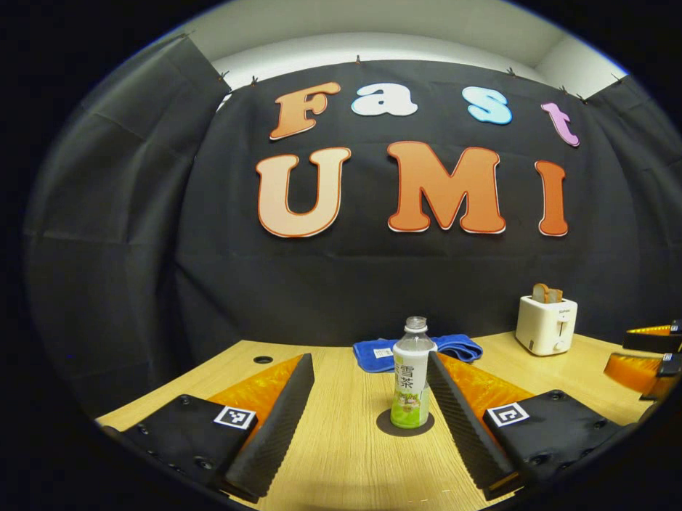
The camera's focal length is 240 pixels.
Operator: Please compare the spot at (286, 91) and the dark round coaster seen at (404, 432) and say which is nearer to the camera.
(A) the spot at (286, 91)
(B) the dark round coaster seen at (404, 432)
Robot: B
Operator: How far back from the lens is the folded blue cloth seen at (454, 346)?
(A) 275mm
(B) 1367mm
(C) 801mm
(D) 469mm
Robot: D
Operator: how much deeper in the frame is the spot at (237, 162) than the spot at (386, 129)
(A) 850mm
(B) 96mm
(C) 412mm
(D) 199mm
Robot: B
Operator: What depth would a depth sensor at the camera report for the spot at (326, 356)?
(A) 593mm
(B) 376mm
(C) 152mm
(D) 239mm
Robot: A
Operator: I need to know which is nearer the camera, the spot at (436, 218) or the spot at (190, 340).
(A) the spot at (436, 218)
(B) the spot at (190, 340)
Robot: A
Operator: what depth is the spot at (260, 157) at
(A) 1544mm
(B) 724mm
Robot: B
